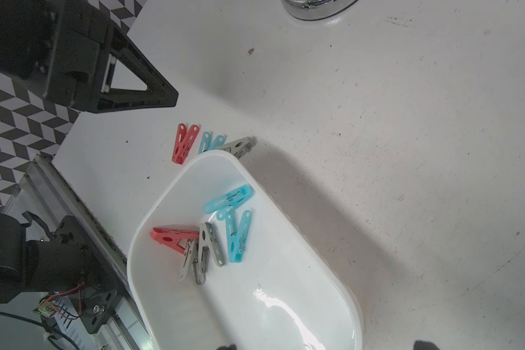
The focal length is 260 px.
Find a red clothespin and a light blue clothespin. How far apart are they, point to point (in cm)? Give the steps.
Red clothespin: pixel (186, 137), depth ≈ 36.3 cm
Light blue clothespin: pixel (235, 234), depth ≈ 30.1 cm
Offset across the image ≈ 14.6 cm
Depth offset = 36.3 − 30.1 = 6.2 cm
Distance = √(offset across the image² + depth offset²) = √(14.6² + 6.2²) = 15.9 cm
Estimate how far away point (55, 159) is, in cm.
48.2
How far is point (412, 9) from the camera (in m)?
0.29
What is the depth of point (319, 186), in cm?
27.7
